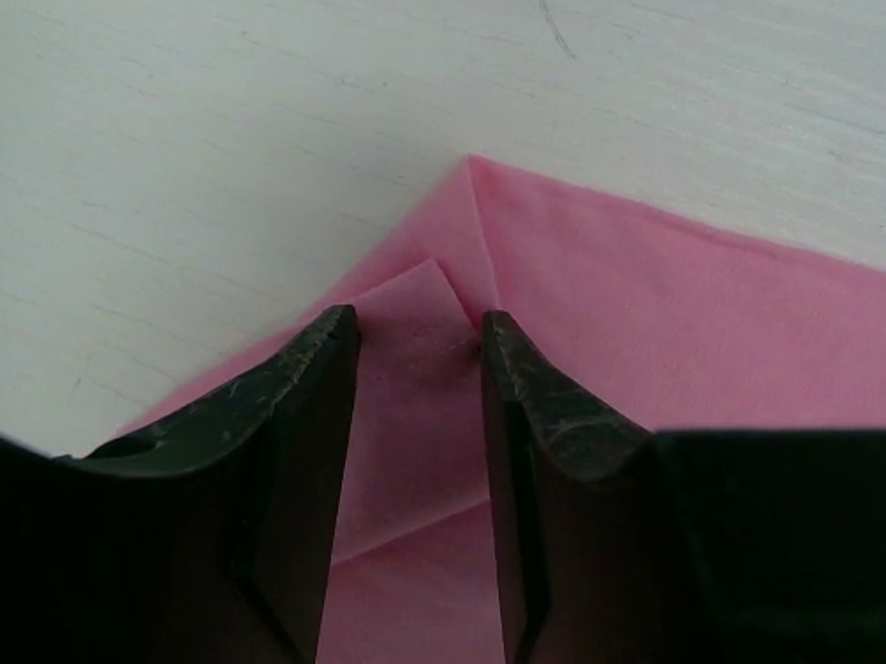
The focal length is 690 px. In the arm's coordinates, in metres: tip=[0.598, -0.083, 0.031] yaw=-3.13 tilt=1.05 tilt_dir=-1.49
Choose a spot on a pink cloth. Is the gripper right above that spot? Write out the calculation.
Pink cloth: pixel (694, 324)
Where the gripper would land: (421, 327)
Offset right in the image ~ 0.060 m
Offset up in the image ~ 0.000 m
Image right, in the arm's axes = (cos(yaw), sin(yaw)) = (cos(-3.13), sin(-3.13)) = (-1.000, -0.012)
Image up, in the arm's axes = (-sin(yaw), cos(yaw)) = (0.012, -1.000)
Move = offset right * image right + offset up * image up = 0.060 * (-1.000, -0.012) + 0.000 * (0.012, -1.000) = (-0.060, -0.001) m
Goal = tip + move = (0.598, -0.083) + (-0.060, -0.001) = (0.538, -0.084) m
Distance to move = sqrt((-0.060)**2 + (-0.001)**2) = 0.060 m
Lined up (within 0.02 m)? 0.060 >= 0.02, so no
